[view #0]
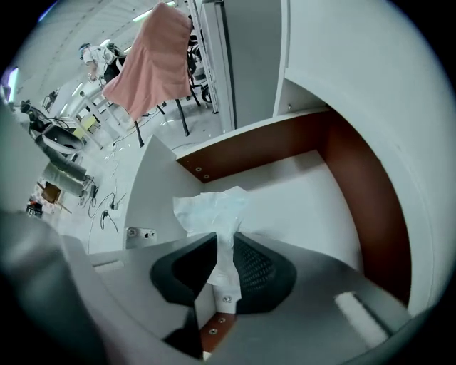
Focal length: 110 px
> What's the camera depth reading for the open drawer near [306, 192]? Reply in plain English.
Roughly 17.7 cm.
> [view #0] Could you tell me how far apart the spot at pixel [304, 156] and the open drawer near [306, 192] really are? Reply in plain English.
Around 8.2 cm.
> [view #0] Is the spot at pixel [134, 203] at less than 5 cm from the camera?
No
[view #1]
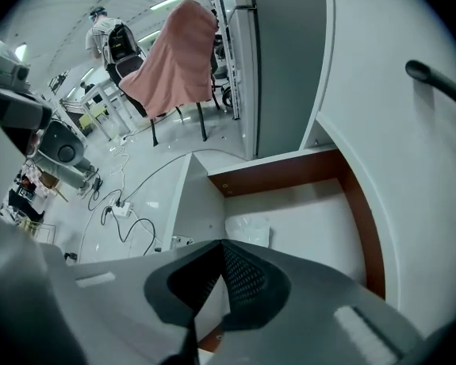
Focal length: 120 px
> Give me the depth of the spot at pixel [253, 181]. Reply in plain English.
24.1 cm from the camera.
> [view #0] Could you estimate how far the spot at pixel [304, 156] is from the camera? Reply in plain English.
About 20.2 cm from the camera.
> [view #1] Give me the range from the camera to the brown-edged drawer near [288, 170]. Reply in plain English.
Maybe 21.3 cm.
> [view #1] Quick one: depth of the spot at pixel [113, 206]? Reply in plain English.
Roughly 64.5 cm from the viewpoint.
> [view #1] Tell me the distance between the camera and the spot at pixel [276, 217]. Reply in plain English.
24.0 cm.
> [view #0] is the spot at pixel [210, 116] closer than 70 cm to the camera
No
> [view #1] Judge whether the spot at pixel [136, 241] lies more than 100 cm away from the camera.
No
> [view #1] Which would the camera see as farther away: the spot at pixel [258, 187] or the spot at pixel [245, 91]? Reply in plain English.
The spot at pixel [245, 91], I'd say.
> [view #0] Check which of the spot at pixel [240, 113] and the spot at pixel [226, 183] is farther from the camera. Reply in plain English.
The spot at pixel [240, 113] is the more distant one.
